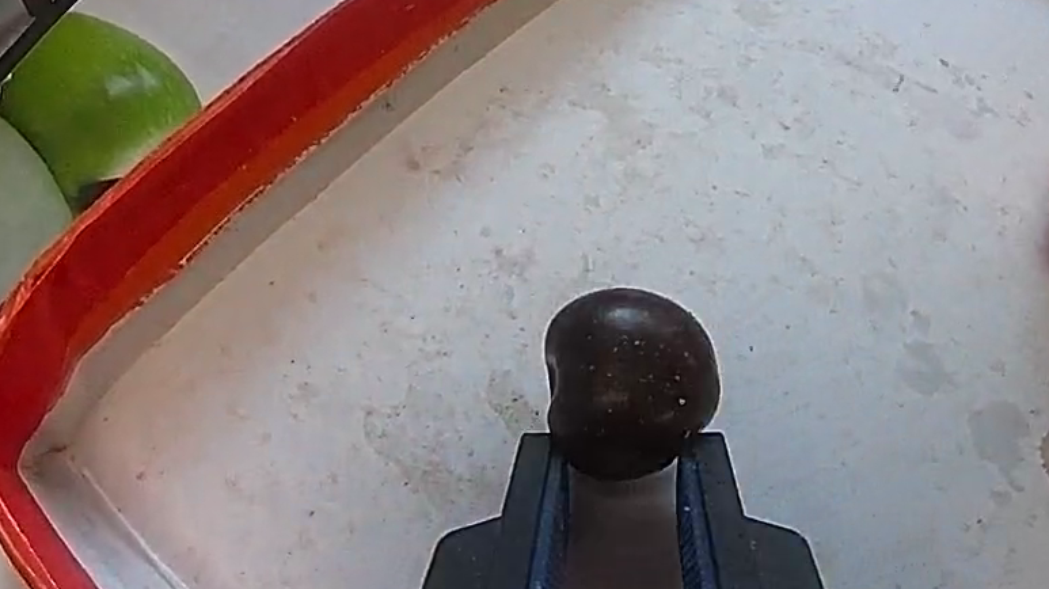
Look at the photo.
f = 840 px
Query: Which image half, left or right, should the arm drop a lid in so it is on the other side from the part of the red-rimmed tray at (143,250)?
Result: right
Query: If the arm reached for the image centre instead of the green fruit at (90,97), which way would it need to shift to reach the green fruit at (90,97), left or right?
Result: left
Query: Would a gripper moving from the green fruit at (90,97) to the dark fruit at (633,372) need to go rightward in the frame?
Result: yes
